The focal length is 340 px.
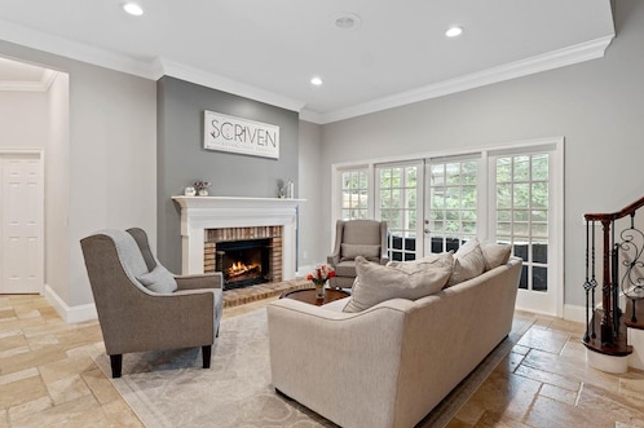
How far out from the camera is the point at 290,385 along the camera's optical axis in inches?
82.5

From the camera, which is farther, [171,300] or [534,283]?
[534,283]

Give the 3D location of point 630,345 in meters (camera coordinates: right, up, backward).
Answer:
(2.34, -1.00, -2.49)

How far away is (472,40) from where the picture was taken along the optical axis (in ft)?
11.1

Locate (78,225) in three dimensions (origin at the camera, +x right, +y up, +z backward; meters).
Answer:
(-2.59, -0.12, -3.76)

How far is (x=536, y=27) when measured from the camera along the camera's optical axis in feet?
10.2

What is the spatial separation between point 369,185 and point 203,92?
2.77m

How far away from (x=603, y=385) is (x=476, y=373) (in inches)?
32.1

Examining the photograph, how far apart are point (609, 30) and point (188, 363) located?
480 centimetres

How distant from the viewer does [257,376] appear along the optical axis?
2.46m

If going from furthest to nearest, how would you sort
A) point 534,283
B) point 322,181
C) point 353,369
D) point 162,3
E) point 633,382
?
point 322,181 > point 534,283 > point 162,3 > point 633,382 > point 353,369

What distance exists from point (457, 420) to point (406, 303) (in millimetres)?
916

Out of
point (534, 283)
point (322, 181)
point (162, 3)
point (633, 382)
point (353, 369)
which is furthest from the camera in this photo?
point (322, 181)

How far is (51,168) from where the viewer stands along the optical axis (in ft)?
14.9

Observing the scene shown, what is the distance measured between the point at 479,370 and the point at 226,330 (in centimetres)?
229

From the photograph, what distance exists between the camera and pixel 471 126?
4.31 m

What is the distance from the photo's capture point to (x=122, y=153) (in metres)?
4.04

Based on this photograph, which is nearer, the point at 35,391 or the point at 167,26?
the point at 35,391

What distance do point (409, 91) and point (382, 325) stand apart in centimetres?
411

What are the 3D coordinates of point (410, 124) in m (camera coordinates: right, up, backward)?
(1.31, 1.31, -4.96)

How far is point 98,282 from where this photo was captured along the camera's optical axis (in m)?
2.41

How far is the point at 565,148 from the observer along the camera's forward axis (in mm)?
3607

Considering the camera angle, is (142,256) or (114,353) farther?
(142,256)
